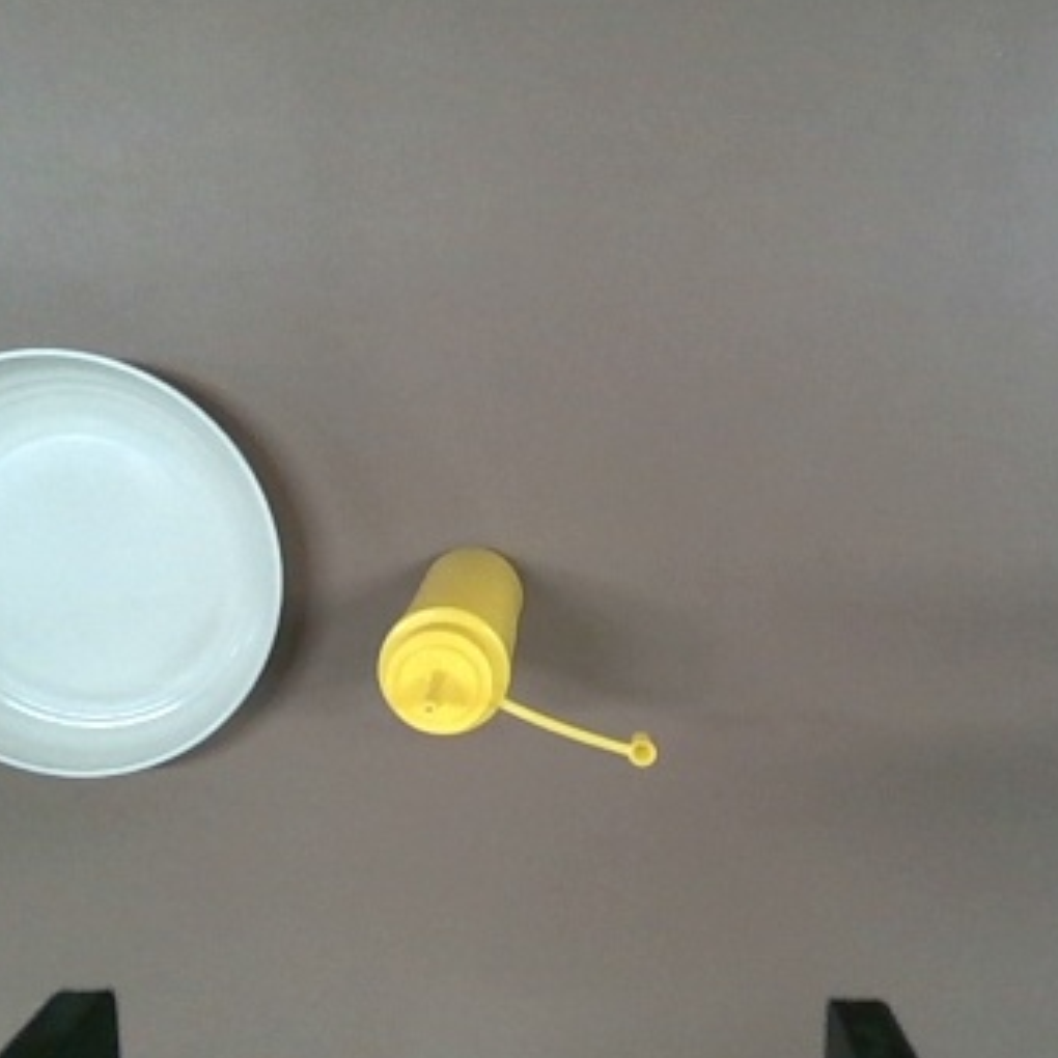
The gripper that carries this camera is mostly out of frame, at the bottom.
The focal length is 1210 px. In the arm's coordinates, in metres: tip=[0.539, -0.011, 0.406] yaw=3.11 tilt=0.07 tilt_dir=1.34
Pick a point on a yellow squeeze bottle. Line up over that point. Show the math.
Yellow squeeze bottle: at (446, 651)
Spot straight below the gripper: (542, 552)
Offset right in the image: about -0.030 m
Offset up in the image: about -0.010 m
Image right, in the arm's axes = (cos(yaw), sin(yaw)) = (cos(3.11), sin(3.11)) = (-1.000, 0.032)
Image up, in the arm's axes = (-sin(yaw), cos(yaw)) = (-0.032, -1.000)
Move = offset right * image right + offset up * image up = -0.030 * (-1.000, 0.032) + (-0.010) * (-0.032, -1.000) = (0.030, 0.009) m
New position = tip + move = (0.539, -0.011) + (0.030, 0.009) = (0.569, -0.002) m
Length of the move = sqrt(0.030^2 + 0.009^2) = 0.031 m
Lined up to begin with (within 0.02 m)? 0.031 >= 0.02, so no
